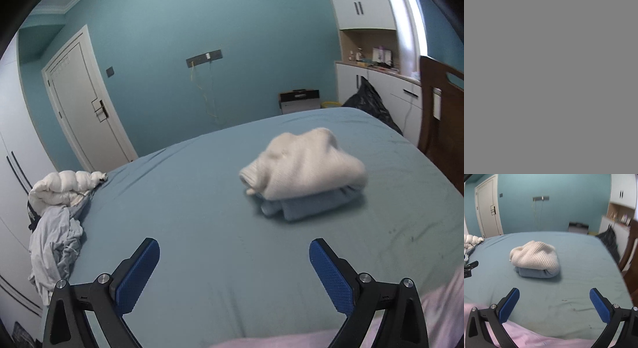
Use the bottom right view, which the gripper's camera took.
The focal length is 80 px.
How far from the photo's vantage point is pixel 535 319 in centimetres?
28.0

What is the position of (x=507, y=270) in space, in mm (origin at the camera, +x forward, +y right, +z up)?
(482, -284, -60)

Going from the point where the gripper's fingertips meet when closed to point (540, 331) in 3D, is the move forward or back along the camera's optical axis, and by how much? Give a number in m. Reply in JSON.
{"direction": "forward", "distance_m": 0.111}

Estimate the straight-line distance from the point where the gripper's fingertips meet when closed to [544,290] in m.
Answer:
0.286

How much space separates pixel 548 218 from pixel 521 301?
68.82 inches

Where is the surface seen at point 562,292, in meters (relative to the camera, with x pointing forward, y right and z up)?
(0.380, 0.055, -0.154)

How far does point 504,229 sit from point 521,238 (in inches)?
58.83

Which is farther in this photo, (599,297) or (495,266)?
(495,266)

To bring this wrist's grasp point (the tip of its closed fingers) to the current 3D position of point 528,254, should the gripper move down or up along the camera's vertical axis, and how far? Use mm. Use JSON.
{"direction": "up", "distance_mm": 76}

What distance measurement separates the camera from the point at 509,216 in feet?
5.285

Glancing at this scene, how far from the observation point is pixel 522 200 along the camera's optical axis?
138.6 centimetres

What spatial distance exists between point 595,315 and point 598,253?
53.8 centimetres

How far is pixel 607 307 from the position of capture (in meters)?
0.060

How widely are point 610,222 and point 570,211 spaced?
2.881ft

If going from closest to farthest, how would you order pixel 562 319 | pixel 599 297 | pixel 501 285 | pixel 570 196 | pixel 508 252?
pixel 599 297
pixel 562 319
pixel 501 285
pixel 508 252
pixel 570 196

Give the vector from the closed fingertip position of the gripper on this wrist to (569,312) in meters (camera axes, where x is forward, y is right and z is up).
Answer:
(0.174, 0.071, -0.183)

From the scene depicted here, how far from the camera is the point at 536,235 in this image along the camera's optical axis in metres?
0.871

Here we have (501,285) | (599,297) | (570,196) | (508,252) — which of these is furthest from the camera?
(570,196)

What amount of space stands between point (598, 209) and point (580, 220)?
1.785 feet

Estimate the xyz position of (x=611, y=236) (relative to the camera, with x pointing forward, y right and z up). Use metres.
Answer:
(1.040, 0.983, 0.409)

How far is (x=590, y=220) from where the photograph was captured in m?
1.596

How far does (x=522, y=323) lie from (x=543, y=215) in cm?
186.5

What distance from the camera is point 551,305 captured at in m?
0.329

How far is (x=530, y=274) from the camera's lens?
43.4cm

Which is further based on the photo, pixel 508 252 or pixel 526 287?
pixel 508 252

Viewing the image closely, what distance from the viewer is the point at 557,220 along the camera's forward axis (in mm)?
1681

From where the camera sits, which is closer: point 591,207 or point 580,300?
point 580,300
